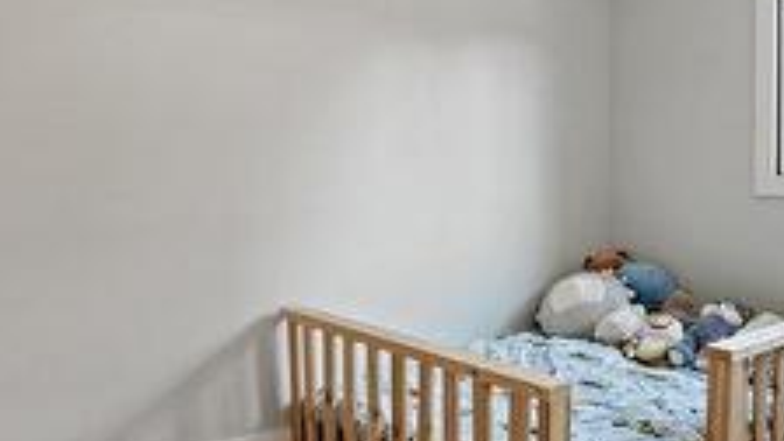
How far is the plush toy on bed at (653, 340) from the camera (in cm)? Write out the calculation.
Opposite edges: (623, 345), (684, 345)
Actual size ≈ 23.3 cm
Apparent size = 684 − 623 = 61 px
Focal length ≈ 780 px
Distance from the camera = focal length × actual size ÷ apparent size = 780 × 23.3 ÷ 61 = 297.9 cm
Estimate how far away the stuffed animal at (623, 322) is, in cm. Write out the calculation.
Opposite edges: (594, 338), (647, 315)
Actual size ≈ 23.2 cm
Apparent size = √((647 − 594)² + (338 − 315)²) = 58 px
Distance from the camera = focal length × actual size ÷ apparent size = 780 × 23.2 ÷ 58 = 312.0 cm
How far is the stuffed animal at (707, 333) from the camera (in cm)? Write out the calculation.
Opposite edges: (672, 361), (739, 307)
Actual size ≈ 33.8 cm
Apparent size = √((739 − 672)² + (361 − 307)²) = 86 px
Distance from the camera = focal length × actual size ÷ apparent size = 780 × 33.8 ÷ 86 = 306.6 cm
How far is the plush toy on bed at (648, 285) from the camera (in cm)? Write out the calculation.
Opposite edges: (618, 278), (677, 279)
Actual size ≈ 26.0 cm
Apparent size = √((677 − 618)² + (279 − 278)²) = 59 px
Distance from the camera = focal length × actual size ÷ apparent size = 780 × 26.0 ÷ 59 = 343.7 cm
